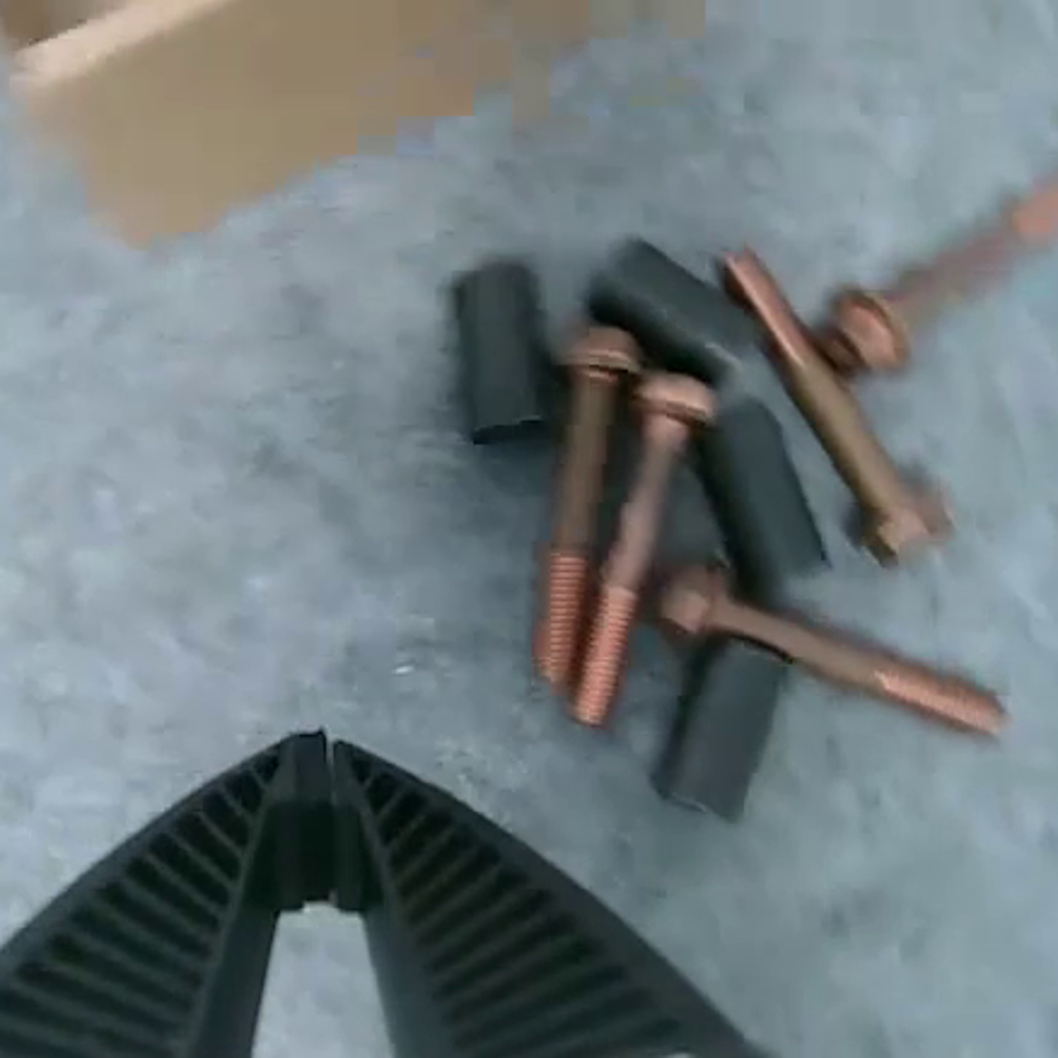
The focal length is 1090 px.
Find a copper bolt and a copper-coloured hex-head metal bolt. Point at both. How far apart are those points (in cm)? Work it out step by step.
Copper bolt: pixel (699, 605), depth ≈ 21.9 cm
Copper-coloured hex-head metal bolt: pixel (677, 404), depth ≈ 22.2 cm
Offset across the image ≈ 4.1 cm
Depth offset = 22.2 - 21.9 = 0.3 cm
Straight-line distance = √(offset across the image² + depth offset²) = √(4.1² + 0.3²) = 4.1 cm
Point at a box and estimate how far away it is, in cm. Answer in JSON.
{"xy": [184, 107], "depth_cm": 19.8}
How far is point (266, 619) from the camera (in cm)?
23.6
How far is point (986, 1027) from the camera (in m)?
0.23
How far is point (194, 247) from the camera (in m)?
0.25
